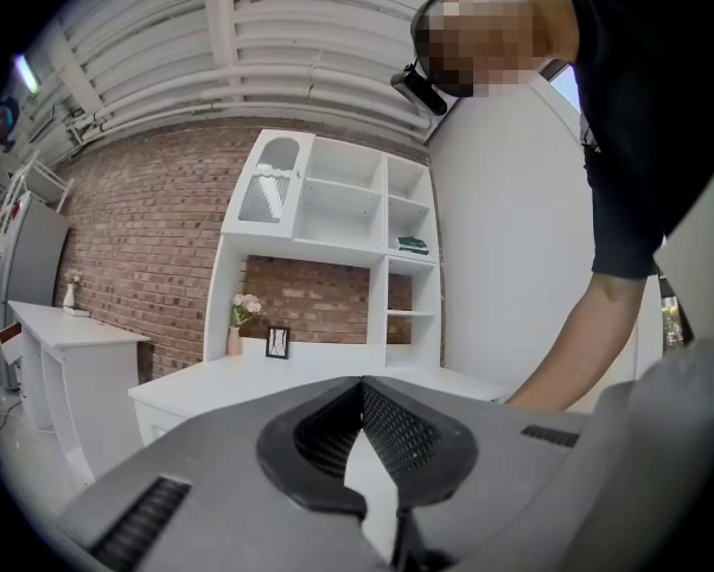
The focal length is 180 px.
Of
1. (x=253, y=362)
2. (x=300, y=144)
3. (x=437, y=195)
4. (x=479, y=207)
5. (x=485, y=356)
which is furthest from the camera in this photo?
(x=437, y=195)

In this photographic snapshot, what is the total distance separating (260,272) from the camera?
95.5cm

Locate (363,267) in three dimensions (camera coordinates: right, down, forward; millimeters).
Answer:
(40, -114, 1094)

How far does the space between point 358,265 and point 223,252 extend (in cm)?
68.7

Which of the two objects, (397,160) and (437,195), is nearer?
(397,160)

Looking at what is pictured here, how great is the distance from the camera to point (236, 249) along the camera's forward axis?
80.6cm

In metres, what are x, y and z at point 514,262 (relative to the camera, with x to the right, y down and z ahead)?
(0.856, -0.126, 0.780)

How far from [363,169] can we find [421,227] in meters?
0.548

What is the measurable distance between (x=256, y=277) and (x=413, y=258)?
859 mm

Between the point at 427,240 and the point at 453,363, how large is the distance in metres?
0.873

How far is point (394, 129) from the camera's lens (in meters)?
1.290

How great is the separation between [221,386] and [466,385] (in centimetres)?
81.4

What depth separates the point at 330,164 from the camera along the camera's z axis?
1.028 meters

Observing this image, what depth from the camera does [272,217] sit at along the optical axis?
0.699 metres

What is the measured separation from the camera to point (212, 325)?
0.616 metres

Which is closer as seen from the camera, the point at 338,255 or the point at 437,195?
the point at 338,255

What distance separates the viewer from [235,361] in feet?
2.127

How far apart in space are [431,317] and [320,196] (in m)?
0.876

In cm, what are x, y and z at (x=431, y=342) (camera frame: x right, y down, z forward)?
(38.4, 29.5, 86.6)

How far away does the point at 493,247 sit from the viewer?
0.904 metres

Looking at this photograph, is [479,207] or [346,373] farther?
[479,207]

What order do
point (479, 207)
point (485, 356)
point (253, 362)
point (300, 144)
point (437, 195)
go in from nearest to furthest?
point (253, 362), point (300, 144), point (485, 356), point (479, 207), point (437, 195)

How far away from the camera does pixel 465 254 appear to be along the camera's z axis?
1.112 m
